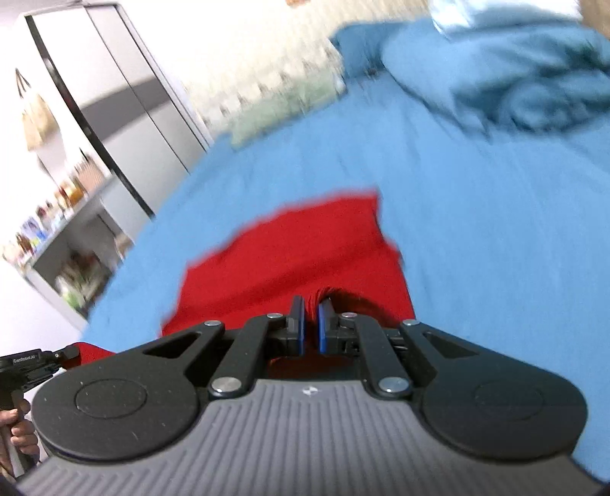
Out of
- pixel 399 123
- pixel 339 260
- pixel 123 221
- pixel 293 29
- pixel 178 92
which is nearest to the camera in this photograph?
pixel 339 260

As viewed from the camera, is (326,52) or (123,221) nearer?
(123,221)

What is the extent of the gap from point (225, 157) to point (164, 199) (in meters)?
0.43

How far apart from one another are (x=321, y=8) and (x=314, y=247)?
1.51 metres

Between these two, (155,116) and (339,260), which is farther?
(155,116)

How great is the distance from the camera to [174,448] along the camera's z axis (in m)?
0.04

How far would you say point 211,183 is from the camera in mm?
1061

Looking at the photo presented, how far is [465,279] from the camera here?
11.74 inches

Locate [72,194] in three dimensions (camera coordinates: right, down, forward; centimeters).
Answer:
(-101.3, -18.8, 89.8)

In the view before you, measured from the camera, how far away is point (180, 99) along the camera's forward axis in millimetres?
1722

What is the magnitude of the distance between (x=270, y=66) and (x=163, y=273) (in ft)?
4.42

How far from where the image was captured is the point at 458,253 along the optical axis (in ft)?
1.08

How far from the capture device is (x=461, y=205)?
15.10 inches

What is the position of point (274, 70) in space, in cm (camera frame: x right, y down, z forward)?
(-19.7, -98.8, 145.1)

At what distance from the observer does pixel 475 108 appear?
451 millimetres

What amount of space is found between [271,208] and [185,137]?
143.6 centimetres

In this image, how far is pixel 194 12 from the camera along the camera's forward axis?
129.8cm

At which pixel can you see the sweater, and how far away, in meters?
[297,252], 0.480 meters

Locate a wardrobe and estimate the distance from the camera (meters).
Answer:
[126,95], 1.227 meters
